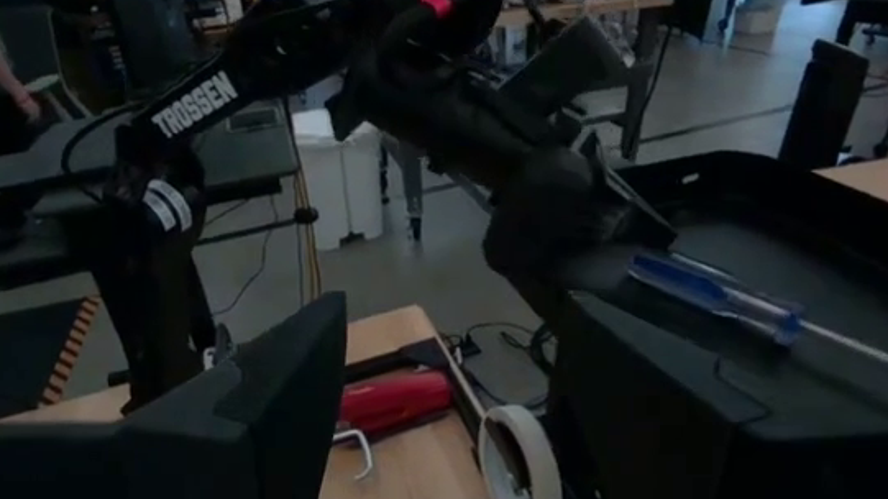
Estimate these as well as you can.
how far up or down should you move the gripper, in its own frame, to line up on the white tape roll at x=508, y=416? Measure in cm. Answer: 23.7 centimeters down
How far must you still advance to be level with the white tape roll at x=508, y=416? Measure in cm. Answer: about 24.2 centimeters
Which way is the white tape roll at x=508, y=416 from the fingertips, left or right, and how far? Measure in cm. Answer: 7.3 centimeters right
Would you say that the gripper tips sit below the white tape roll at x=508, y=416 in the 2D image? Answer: no
